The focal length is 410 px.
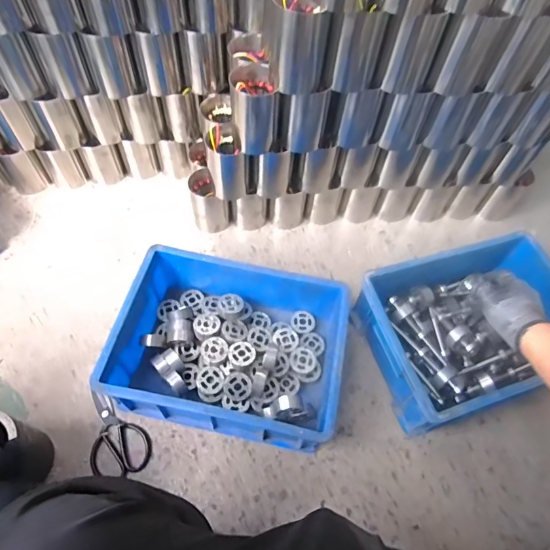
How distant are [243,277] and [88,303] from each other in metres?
0.35

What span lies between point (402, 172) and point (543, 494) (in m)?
0.67

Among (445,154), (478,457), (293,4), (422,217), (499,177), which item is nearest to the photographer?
(293,4)

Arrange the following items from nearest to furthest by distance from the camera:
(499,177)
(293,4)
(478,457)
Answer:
(293,4), (478,457), (499,177)

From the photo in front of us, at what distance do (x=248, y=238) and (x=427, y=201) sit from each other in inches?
17.68

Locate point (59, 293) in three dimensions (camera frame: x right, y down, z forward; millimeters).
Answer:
(-469, 39, 896)

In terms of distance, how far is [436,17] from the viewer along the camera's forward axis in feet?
2.01

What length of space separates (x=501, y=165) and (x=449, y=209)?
16.0cm

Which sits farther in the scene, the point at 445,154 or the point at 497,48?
the point at 445,154

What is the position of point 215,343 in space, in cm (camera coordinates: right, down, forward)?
(-11.4, 13.2, 79.5)

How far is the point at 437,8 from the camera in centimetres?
60.5

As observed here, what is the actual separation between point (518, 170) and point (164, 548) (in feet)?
3.25

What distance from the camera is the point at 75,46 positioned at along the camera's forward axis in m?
0.76

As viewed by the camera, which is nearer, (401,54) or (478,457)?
(401,54)

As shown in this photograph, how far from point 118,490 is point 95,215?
821 millimetres

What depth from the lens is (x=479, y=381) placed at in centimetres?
79.0

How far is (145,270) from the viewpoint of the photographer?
30.65 inches

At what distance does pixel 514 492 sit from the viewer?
74.4 cm

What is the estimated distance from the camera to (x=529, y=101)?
0.78 metres

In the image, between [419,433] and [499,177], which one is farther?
[499,177]

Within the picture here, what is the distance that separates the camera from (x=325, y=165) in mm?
873

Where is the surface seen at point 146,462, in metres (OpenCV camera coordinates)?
(-0.227, 0.333, 0.731)

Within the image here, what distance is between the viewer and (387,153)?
2.821ft
